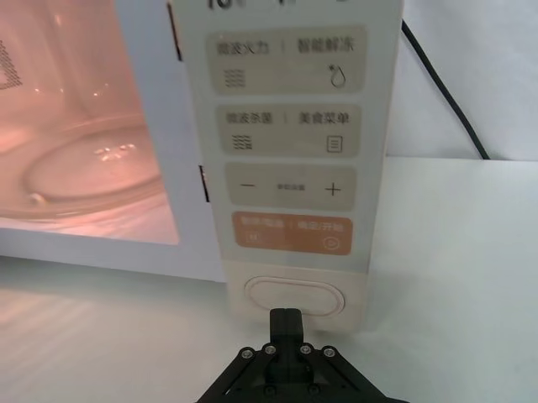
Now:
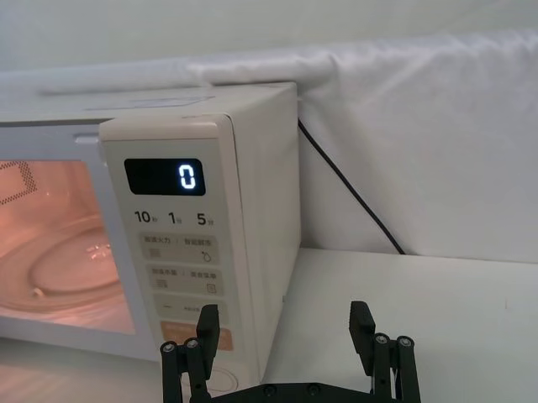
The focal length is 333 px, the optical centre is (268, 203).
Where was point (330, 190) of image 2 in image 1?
[404, 76]
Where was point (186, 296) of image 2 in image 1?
[284, 164]
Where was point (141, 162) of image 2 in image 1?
out of view
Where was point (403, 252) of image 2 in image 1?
[488, 156]
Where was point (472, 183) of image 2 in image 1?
out of view
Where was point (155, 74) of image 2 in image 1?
out of view
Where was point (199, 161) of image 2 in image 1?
out of view
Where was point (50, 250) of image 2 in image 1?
[46, 155]
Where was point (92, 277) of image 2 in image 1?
[107, 181]
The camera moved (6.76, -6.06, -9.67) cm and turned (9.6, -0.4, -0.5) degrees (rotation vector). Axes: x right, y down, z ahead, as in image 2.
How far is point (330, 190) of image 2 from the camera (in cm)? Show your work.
In image 1: (404, 76)
Lens distortion: small
With the camera's turn undone = (404, 76) rotated by (-9.6, 0.4, 0.5) degrees = (401, 137)
Disparity in x = 401 - 330 = 71 px
Pixels from centre = 401 - 268 = 133 px
Depth = (focal length * move right - pixels from centre * move ahead) / disparity = (333 * 6.76 - 133 * (-9.67)) / 71 = (2251.08 - (-1286.11)) / 71 = 3537.19 / 71 = 49.8 cm
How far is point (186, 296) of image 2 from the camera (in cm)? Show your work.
In image 1: (284, 164)
Lens distortion: small
With the camera's turn undone = (284, 164) rotated by (-9.6, 0.4, 0.5) degrees = (286, 220)
Disparity in x = 286 - 186 = 100 px
Pixels from centre = 286 - 268 = 18 px
Depth = (focal length * move right - pixels from centre * move ahead) / disparity = (333 * 6.76 - 18 * (-9.67)) / 100 = (2251.08 - (-174.06)) / 100 = 2425.14 / 100 = 24.3 cm
